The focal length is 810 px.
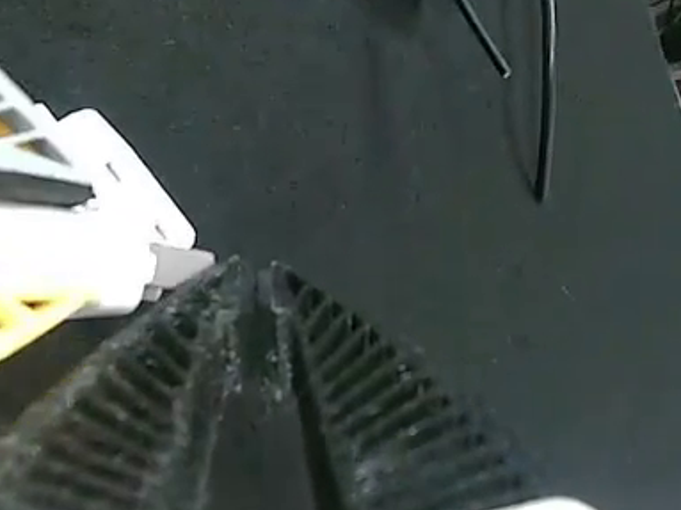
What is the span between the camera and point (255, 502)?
0.266 m

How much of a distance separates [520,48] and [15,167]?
28.7 centimetres

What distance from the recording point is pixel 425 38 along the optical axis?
313mm

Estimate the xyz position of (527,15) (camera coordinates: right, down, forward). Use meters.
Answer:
(0.081, -0.104, 0.346)

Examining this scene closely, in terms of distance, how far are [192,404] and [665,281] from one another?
1.142ft

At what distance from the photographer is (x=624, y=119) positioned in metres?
0.384

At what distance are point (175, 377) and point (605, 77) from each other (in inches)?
12.92

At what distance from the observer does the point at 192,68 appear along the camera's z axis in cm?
25.5

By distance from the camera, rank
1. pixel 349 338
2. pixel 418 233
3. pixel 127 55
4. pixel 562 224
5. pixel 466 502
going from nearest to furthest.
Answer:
pixel 466 502 → pixel 349 338 → pixel 127 55 → pixel 418 233 → pixel 562 224

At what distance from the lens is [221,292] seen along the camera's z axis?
0.374 ft

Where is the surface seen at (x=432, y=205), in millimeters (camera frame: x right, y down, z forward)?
(36, -19, 312)

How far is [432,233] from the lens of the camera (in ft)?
1.024

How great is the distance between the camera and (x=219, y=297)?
113 millimetres

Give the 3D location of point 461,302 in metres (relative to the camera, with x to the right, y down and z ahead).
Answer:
(0.047, 0.019, 0.320)

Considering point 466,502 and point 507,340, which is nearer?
point 466,502

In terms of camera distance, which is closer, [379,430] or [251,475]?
[379,430]

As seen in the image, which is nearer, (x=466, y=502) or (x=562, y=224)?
(x=466, y=502)

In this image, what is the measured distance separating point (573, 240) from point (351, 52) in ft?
0.451

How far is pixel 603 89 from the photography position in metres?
0.375

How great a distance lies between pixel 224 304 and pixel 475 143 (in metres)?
0.232

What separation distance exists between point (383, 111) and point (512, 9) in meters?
0.088

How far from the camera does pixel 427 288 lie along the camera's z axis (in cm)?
31.0

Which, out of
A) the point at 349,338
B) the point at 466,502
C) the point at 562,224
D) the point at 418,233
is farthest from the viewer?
the point at 562,224
